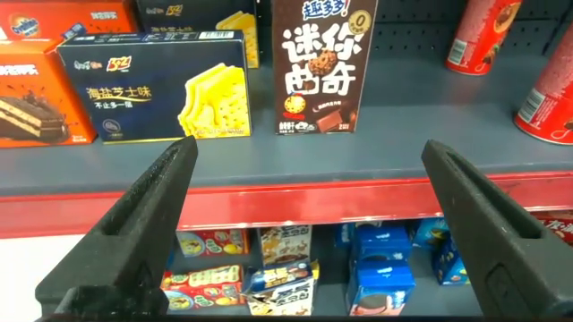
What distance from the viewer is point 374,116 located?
1.183 ft

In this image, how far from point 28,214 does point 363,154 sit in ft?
1.038

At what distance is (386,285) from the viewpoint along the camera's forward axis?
489 mm

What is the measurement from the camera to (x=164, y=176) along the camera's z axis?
0.098 meters

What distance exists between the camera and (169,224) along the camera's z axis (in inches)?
3.81

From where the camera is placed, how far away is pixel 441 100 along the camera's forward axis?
1.290ft

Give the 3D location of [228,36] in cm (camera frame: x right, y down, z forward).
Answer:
(-5.2, -11.3, 26.4)

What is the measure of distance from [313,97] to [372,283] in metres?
0.347

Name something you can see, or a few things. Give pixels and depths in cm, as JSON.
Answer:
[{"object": "cookie box", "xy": [324, 66], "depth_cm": 28.1}]

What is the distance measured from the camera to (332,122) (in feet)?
1.055

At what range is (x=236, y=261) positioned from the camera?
619mm

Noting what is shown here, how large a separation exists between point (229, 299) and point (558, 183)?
526 millimetres

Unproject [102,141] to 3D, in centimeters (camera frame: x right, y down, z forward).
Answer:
(-19.5, -2.2, 31.2)

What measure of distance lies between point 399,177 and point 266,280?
0.951 ft

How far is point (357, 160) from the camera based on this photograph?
11.66 inches

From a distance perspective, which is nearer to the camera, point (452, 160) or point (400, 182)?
point (452, 160)

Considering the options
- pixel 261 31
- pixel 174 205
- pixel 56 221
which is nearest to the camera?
pixel 174 205

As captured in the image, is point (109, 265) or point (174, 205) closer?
point (109, 265)
